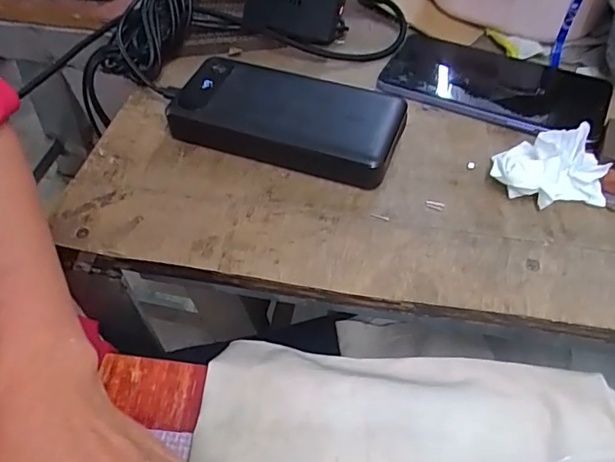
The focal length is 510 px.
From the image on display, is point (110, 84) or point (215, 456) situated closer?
point (215, 456)

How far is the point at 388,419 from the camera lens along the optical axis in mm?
271

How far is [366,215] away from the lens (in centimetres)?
32.0

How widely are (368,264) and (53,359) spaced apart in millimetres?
169

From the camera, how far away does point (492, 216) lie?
0.316 metres

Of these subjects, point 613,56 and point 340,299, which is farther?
point 613,56

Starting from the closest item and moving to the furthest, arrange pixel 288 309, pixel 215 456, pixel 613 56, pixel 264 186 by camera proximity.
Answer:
pixel 215 456 → pixel 264 186 → pixel 613 56 → pixel 288 309

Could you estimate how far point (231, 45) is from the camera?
42.2 centimetres

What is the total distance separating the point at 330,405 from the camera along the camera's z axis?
277 millimetres

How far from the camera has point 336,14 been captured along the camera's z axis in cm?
41.2

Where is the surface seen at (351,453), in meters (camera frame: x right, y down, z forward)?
(0.022, 0.112, 0.259)

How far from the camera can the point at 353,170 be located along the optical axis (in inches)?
12.70

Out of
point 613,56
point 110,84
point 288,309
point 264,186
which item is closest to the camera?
point 264,186

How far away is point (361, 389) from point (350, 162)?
0.135 metres

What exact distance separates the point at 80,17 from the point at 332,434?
0.510 m

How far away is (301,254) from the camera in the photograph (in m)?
0.302

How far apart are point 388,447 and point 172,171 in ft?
0.716

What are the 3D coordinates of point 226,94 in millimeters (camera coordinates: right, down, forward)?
(-57, -96, 362)

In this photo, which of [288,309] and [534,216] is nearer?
[534,216]

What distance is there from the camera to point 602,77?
395 mm

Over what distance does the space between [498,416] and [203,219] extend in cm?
20.5

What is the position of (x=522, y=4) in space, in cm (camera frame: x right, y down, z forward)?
(17.0, -17.9, 40.4)

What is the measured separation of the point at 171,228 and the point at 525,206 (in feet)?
0.730
